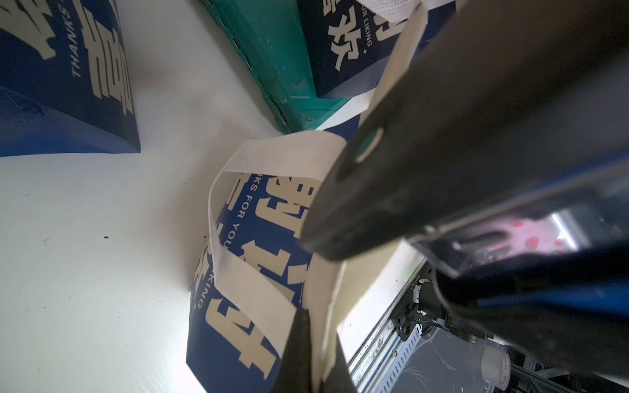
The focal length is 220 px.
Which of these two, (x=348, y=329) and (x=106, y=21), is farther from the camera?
(x=348, y=329)

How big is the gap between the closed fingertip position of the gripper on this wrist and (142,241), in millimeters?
236

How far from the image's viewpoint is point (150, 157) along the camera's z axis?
24.6 centimetres

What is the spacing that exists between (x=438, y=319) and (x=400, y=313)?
70 millimetres

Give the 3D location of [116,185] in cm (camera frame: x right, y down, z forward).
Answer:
(-20.7, -1.1, 22.9)

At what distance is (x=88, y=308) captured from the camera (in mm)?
214

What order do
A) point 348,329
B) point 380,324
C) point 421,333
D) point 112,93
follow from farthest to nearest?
point 421,333
point 380,324
point 348,329
point 112,93

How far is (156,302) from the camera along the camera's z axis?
24.4cm

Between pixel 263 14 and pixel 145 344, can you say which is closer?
pixel 145 344

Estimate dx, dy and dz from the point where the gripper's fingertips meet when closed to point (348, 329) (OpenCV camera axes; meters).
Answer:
(0.063, 0.174, 0.299)

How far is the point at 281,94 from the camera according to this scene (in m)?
0.28

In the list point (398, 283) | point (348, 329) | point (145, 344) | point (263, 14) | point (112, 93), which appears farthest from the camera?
point (398, 283)

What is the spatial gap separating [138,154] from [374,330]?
46.5cm

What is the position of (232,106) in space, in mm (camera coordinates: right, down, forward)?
(-110, -113, 296)

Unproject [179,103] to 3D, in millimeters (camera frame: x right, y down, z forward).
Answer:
(-161, -103, 263)

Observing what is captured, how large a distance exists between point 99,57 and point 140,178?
0.11 m

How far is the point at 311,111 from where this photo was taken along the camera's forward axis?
0.985 ft

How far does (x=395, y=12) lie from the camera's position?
0.651ft

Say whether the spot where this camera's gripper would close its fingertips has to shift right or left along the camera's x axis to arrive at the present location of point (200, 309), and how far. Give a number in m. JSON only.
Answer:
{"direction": "left", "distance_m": 0.093}

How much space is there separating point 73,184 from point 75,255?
0.06m

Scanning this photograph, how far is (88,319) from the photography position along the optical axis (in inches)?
8.43

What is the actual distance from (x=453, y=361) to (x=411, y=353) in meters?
0.20

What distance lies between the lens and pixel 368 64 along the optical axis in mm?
228

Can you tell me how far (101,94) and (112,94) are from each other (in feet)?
0.05

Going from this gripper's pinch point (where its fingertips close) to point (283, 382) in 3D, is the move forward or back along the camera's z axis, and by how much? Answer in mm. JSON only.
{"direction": "back", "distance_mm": 35}

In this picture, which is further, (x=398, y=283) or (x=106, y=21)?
(x=398, y=283)

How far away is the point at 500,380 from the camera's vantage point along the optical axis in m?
0.65
